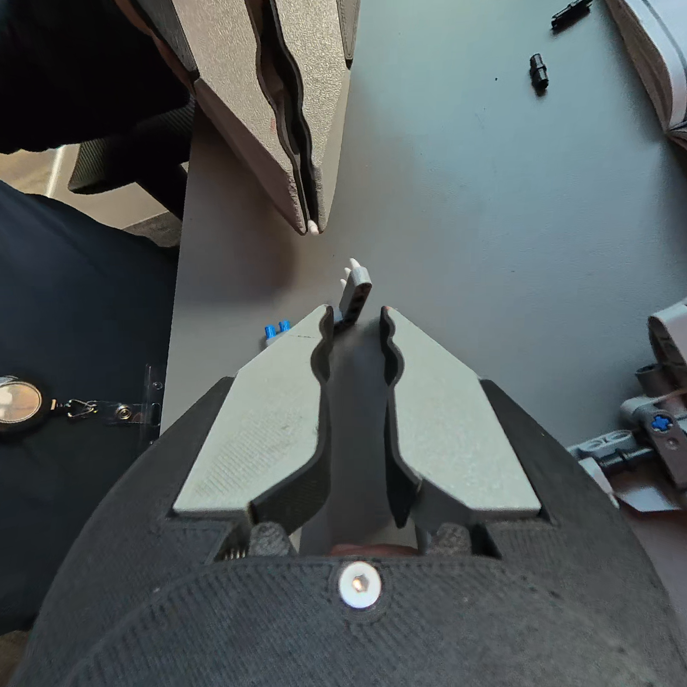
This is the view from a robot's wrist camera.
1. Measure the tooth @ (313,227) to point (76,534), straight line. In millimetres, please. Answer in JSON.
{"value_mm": 234}
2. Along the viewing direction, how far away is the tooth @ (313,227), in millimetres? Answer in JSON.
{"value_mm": 150}
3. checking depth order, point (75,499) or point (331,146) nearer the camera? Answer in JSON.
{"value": "point (331,146)"}
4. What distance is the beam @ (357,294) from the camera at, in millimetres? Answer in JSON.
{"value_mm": 140}
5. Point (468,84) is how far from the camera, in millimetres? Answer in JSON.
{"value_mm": 168}
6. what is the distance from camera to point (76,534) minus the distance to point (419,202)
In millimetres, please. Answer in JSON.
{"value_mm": 59}
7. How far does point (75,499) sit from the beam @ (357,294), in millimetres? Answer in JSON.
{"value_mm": 216}
